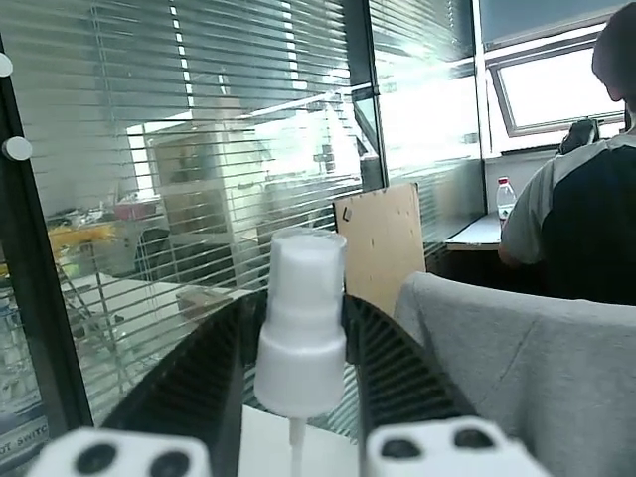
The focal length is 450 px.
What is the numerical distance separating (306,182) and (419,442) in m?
0.908

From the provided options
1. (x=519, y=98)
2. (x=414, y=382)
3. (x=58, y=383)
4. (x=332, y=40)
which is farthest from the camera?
(x=519, y=98)

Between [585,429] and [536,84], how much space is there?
146.7 cm

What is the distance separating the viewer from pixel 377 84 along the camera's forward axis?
3.706 feet

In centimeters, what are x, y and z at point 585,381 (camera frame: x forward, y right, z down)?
(39.3, 22.6, 12.4)

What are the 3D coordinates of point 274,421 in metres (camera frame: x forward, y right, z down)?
(0.634, -0.073, 0.258)

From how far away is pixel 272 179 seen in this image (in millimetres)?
897

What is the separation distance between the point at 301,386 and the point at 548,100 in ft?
5.674

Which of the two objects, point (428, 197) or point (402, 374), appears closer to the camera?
point (402, 374)

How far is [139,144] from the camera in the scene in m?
0.691

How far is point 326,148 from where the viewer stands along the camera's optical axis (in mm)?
1005

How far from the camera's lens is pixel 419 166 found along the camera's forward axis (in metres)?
1.289

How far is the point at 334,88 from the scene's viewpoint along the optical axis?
3.337 ft

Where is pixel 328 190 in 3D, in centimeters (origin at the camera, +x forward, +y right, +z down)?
(101.8, 0.4, -11.1)

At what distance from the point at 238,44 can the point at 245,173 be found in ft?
0.766

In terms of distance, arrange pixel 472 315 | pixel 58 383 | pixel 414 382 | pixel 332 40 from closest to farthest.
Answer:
pixel 414 382, pixel 472 315, pixel 58 383, pixel 332 40

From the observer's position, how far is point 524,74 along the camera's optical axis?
1595 mm

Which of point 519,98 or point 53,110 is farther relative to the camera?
point 519,98

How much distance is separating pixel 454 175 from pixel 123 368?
1.113 meters

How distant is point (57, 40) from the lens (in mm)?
594

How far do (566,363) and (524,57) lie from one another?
147.3cm

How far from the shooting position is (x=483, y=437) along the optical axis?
0.077 meters

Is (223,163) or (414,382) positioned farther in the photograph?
(223,163)
